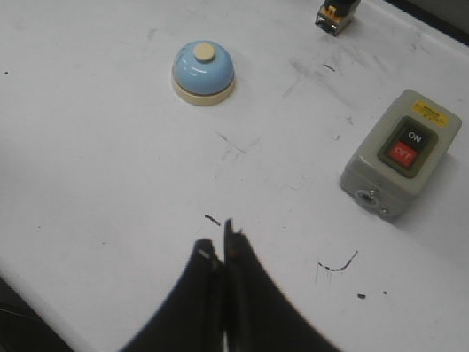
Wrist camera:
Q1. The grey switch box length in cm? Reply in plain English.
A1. Taking its longest dimension, the grey switch box measures about 10.7 cm.

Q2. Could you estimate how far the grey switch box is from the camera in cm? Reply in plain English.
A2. Measured from the camera, the grey switch box is 33.9 cm away.

